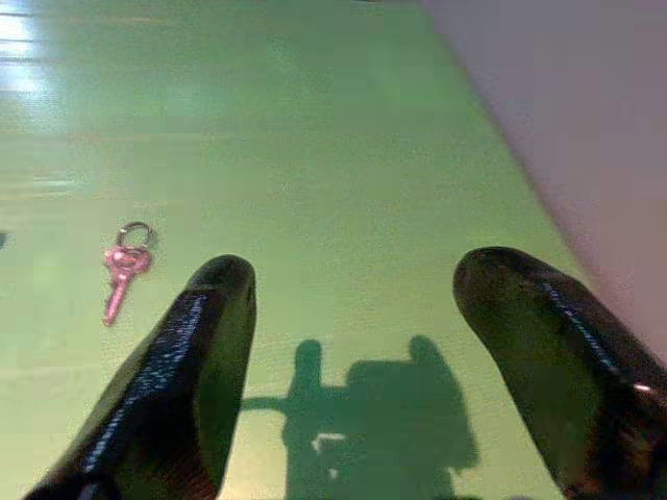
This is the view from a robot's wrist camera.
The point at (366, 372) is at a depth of twenty-two centimetres.
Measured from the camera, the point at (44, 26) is thirty-eight centimetres away.
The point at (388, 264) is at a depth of twenty-six centimetres.
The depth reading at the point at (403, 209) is twenty-nine centimetres.
